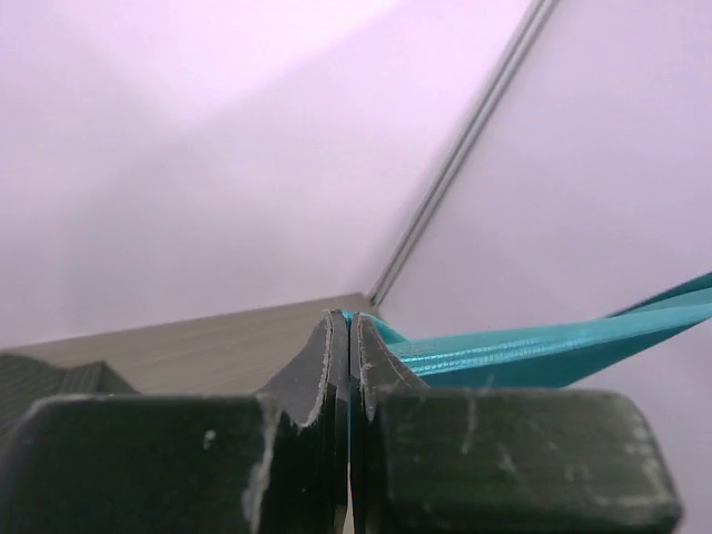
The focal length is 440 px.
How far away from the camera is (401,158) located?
2.816 ft

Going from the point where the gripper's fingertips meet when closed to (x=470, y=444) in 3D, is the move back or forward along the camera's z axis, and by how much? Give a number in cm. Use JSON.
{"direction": "back", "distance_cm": 11.7}

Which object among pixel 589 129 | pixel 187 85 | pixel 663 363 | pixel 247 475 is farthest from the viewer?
pixel 589 129

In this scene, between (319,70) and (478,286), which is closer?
(319,70)

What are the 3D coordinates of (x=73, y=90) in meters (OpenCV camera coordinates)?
(-0.319, -0.202, 0.487)

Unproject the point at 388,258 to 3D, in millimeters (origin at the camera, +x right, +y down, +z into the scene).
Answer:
(78, -27, 1083)

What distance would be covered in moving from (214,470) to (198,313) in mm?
871

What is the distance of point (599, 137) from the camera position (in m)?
0.727

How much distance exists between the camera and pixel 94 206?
23.17 inches

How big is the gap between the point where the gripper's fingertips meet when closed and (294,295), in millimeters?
840

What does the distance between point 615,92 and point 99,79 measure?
0.747m

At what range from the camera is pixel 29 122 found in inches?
19.07

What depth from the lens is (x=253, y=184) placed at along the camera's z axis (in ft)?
2.324

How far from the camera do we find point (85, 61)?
47.5 cm

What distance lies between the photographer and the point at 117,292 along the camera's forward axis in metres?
0.705

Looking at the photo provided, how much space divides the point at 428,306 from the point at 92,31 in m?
0.811

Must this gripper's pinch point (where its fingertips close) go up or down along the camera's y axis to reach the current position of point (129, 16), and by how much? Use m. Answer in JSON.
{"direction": "up", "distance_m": 0.293}

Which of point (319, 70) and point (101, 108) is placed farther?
point (319, 70)

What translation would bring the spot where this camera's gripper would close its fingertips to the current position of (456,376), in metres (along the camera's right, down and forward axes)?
(0.040, 0.021, 0.011)

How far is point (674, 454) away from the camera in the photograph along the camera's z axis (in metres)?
0.670

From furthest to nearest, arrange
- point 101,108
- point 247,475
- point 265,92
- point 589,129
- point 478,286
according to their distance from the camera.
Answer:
point 478,286 > point 589,129 > point 265,92 > point 101,108 > point 247,475

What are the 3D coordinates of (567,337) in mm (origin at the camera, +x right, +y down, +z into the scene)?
(82, 27, 169)

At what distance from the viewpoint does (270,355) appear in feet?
2.781

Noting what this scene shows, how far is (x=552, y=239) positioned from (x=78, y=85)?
75.8 centimetres

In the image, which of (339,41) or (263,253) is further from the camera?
(263,253)

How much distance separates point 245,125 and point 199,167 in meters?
0.091

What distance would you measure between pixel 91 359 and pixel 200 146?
15.34 inches
